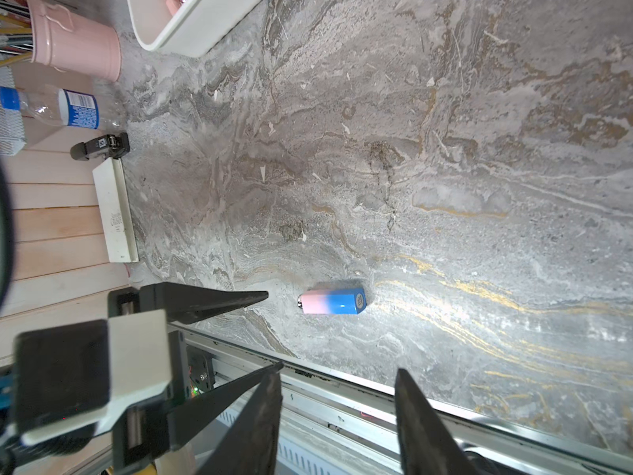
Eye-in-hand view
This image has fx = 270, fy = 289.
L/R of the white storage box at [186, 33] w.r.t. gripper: left
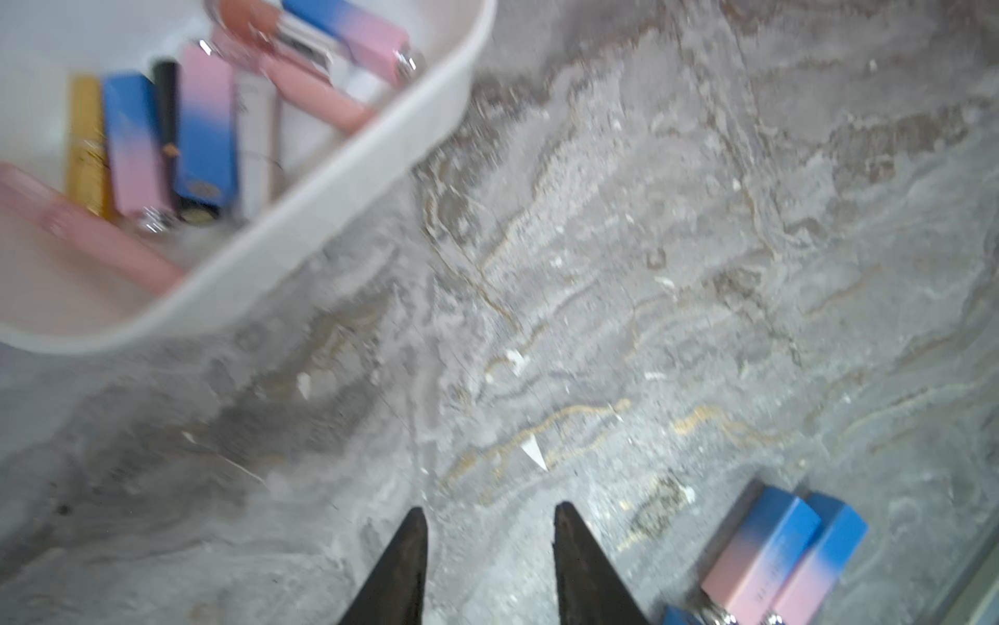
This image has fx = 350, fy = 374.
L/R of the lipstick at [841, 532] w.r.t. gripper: right
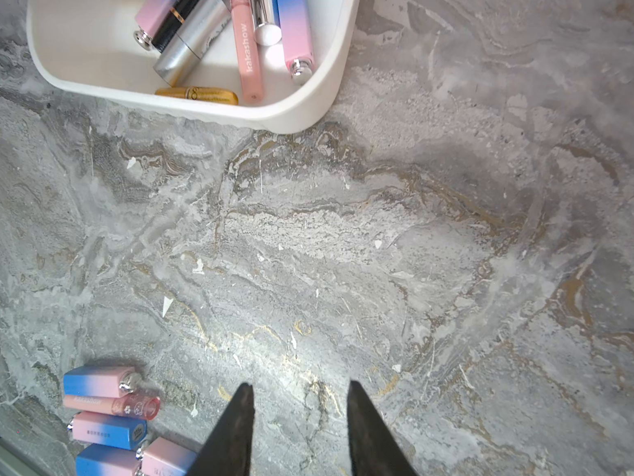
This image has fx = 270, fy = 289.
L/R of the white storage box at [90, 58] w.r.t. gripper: left
